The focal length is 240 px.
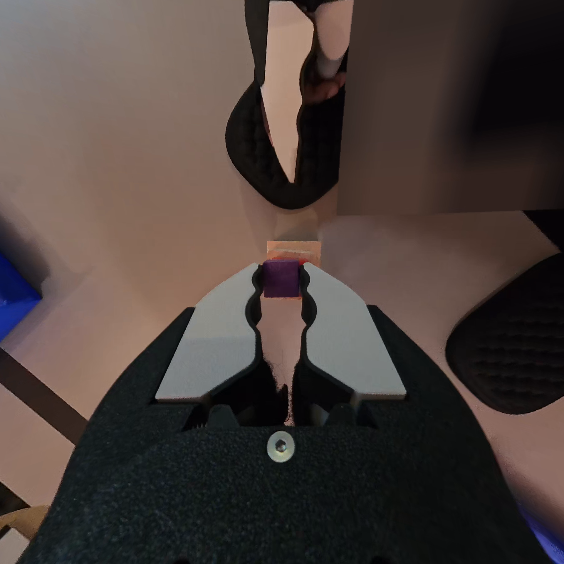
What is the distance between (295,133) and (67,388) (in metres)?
0.43

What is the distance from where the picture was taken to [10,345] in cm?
32.4

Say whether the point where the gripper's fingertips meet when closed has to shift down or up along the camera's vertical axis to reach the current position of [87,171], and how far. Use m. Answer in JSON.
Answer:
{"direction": "up", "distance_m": 0.121}

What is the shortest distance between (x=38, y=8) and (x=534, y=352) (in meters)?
0.64

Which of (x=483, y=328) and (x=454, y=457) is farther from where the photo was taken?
(x=483, y=328)

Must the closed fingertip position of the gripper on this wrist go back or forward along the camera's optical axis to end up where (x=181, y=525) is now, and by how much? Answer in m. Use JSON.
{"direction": "back", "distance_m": 0.104}

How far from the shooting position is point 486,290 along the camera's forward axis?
26.0 cm

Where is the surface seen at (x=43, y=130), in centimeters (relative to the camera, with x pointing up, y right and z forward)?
(17.5, -27.6, 27.3)

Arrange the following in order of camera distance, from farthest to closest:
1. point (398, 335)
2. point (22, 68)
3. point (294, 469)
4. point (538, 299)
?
point (22, 68) > point (538, 299) > point (398, 335) > point (294, 469)

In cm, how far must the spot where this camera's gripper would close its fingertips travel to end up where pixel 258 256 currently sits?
13.6

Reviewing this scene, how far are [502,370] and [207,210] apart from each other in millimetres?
368

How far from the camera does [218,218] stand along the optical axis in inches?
10.76

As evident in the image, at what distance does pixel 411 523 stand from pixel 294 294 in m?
0.10

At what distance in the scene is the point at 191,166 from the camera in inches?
10.48

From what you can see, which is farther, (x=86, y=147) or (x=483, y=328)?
(x=86, y=147)

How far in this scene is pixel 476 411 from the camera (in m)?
0.28

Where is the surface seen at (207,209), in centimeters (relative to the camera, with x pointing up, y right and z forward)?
(8.4, -8.6, 27.3)

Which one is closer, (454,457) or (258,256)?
(454,457)

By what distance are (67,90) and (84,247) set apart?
17.3cm

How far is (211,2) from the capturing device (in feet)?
0.78

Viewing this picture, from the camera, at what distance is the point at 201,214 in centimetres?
27.4

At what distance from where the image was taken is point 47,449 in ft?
1.14

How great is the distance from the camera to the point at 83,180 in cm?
27.9

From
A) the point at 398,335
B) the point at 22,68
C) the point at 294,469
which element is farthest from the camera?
the point at 22,68

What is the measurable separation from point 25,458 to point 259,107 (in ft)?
1.89

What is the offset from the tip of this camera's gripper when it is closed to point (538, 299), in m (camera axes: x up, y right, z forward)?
(-0.026, 0.259, 0.094)

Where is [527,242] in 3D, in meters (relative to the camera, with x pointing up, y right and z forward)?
(0.041, 0.258, 0.249)
